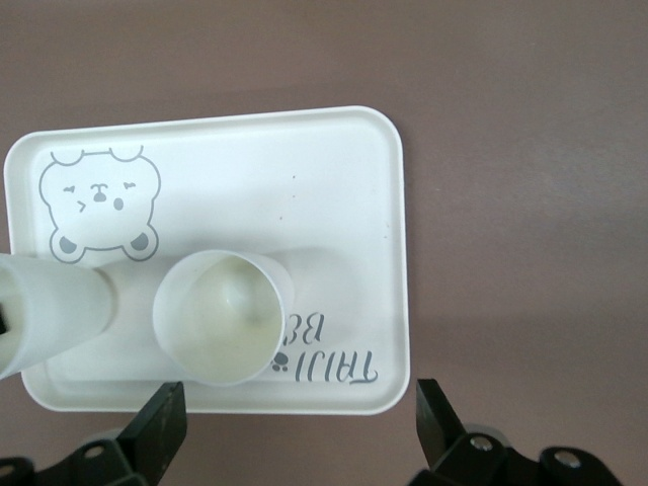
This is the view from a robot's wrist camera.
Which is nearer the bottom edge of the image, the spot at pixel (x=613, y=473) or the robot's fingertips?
The spot at pixel (x=613, y=473).
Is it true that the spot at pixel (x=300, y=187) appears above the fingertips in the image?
Yes.
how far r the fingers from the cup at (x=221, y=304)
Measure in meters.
Roughly 0.147 m.
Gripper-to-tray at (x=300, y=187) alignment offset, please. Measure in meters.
Left by 0.007 m, up by 0.086 m.
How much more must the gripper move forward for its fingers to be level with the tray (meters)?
Roughly 0.138 m.
